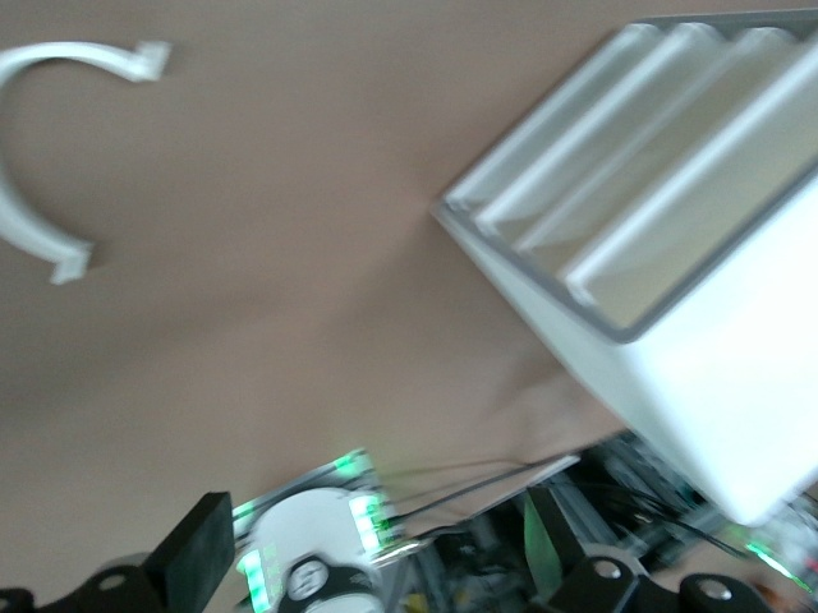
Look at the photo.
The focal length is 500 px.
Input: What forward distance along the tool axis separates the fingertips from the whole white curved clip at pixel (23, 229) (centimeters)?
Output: 21.7cm
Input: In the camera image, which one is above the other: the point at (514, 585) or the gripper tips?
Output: the gripper tips
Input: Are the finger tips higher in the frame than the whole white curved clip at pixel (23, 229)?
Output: no
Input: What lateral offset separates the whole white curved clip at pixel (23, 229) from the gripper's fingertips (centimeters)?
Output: 28.5cm to the left
